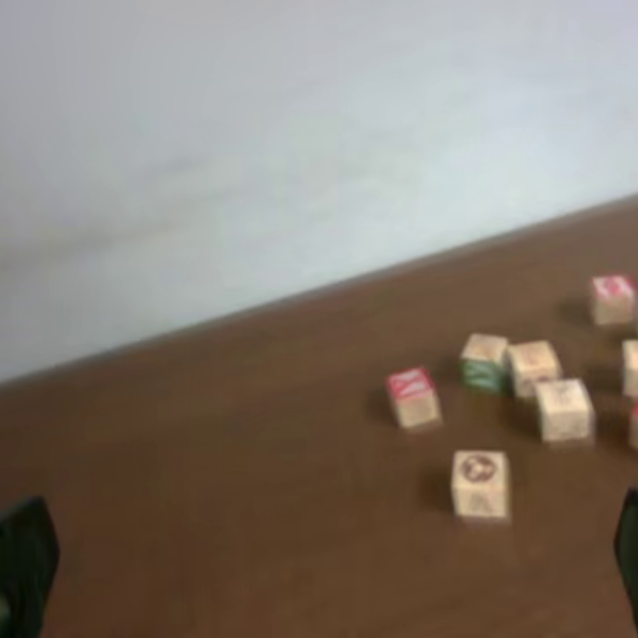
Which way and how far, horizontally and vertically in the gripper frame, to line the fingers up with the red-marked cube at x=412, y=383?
Right 5.4 centimetres, down 16.4 centimetres.

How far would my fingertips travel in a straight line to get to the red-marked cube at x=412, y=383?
Approximately 34.8 centimetres.

